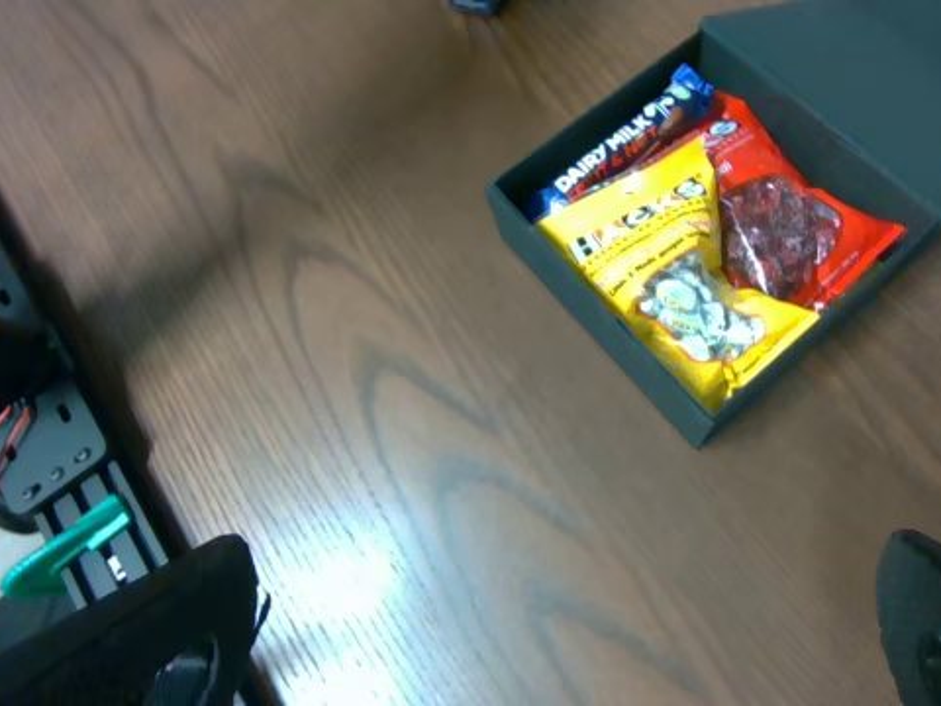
in-plane offset from the gripper's centerline to the blue Cadbury Dairy Milk bar at 669,116 (millimetres; positive means left and down): (-70, -38)
measured fingertip distance to the yellow snack packet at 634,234 (millimetres): 303
remaining fingertip advance to the blue Cadbury Dairy Milk bar at 669,116 (millimetres): 363
